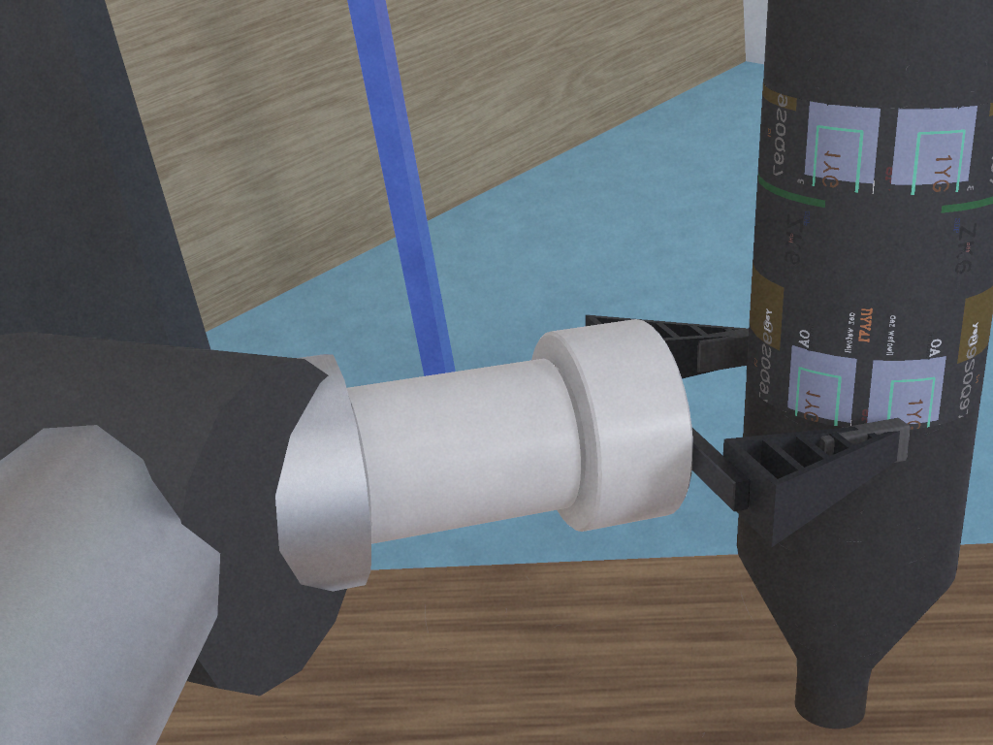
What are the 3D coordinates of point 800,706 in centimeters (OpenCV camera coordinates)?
(13.2, 14.5, 54.8)

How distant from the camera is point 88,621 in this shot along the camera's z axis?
28.7cm

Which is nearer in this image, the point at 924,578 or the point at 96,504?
the point at 96,504

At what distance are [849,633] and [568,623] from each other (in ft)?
0.756

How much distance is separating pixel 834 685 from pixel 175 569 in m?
0.311

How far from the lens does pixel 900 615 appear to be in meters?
0.488

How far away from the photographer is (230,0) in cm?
264.6

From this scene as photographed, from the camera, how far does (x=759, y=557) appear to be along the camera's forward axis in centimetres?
50.2

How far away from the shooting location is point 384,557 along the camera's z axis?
2080mm

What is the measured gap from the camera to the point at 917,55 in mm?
400

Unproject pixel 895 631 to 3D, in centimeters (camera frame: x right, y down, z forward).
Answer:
(15.8, 10.2, 50.0)

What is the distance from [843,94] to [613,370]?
0.118 metres

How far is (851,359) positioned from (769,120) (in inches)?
3.50

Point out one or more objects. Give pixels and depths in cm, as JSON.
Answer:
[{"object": "bottle", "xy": [870, 311], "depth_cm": 43.6}]

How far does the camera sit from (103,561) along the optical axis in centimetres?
30.9

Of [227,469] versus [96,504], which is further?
[227,469]

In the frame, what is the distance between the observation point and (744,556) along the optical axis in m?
0.514

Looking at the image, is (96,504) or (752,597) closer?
(96,504)
